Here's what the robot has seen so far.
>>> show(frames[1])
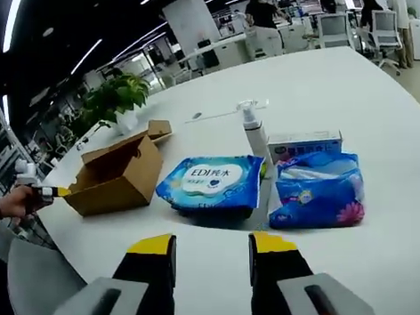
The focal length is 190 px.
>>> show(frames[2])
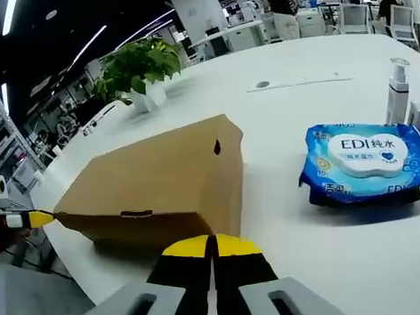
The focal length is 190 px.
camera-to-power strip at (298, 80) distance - 422 mm
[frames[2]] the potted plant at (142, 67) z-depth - 589 mm
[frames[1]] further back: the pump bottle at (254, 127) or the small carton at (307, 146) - The pump bottle
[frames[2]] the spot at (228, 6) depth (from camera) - 4561 mm
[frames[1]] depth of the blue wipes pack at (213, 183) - 293 mm
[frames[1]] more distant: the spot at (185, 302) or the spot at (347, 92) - The spot at (347, 92)
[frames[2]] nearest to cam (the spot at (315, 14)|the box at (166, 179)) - The box at (166, 179)
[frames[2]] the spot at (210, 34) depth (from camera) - 4407 mm
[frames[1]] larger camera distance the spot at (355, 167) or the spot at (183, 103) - The spot at (183, 103)
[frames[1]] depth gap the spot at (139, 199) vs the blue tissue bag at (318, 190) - 189 mm
